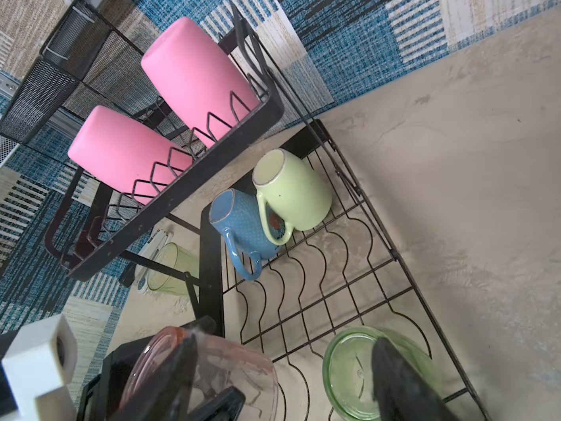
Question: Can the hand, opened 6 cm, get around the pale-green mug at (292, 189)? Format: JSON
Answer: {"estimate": false}

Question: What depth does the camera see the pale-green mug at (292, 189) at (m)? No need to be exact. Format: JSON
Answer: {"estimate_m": 0.35}

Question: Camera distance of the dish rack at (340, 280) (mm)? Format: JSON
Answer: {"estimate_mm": 356}

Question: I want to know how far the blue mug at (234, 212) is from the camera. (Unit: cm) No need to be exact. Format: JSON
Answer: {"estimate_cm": 37}

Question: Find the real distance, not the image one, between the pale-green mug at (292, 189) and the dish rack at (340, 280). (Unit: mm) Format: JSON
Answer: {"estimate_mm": 129}

